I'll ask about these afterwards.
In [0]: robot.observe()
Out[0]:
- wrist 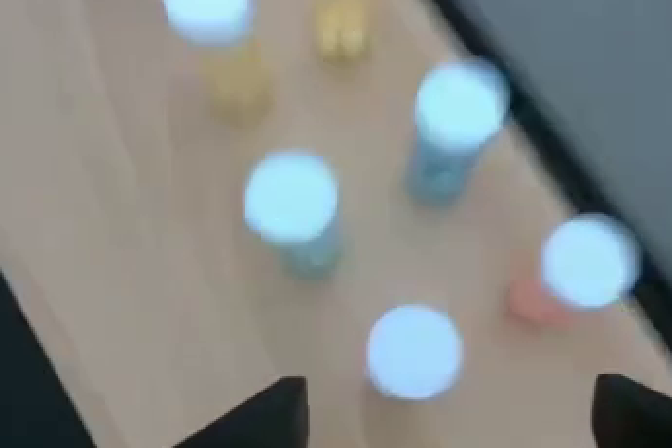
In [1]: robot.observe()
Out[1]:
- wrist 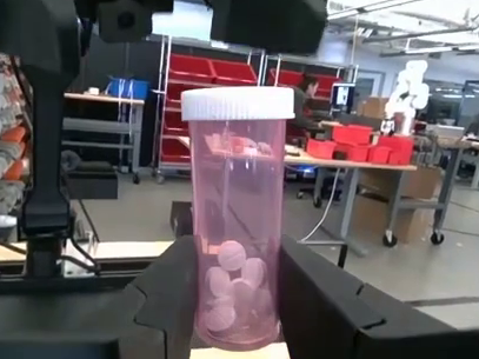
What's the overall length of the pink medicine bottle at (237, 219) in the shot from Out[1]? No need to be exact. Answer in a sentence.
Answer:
Measured along its longest side, the pink medicine bottle at (237, 219) in the shot from Out[1] is about 63 mm.
